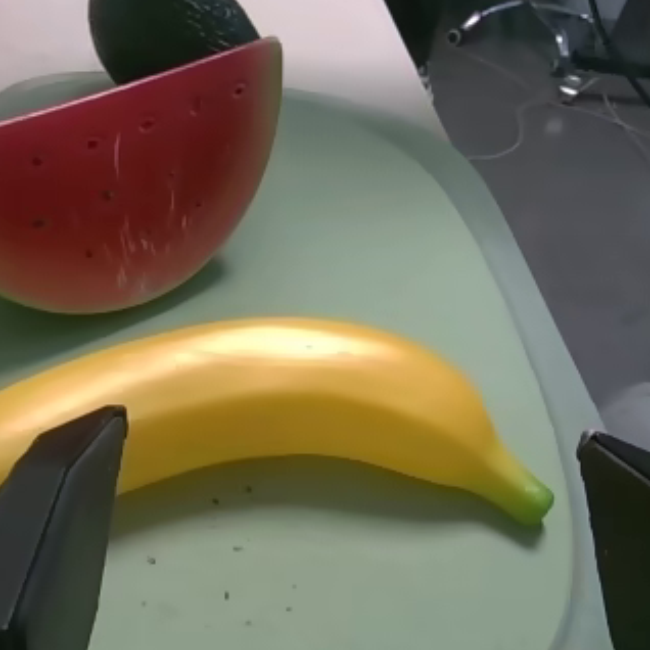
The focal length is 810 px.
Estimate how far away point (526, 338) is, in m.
0.271
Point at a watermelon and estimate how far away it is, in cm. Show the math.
Location: (78, 207)
Endpoints: (69, 104), (131, 305)
Size in pixels = √((131 − 69)² + (305 − 104)²) = 210 px
Actual size ≈ 6.1 cm
Depth = focal length × actual size / size in pixels = 810 × 6.1 / 210 = 23.5 cm
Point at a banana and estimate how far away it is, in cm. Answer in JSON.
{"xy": [256, 387], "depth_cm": 19.7}
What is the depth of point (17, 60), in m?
0.369
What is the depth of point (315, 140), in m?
0.354
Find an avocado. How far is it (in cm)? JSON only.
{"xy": [160, 15], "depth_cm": 28.8}
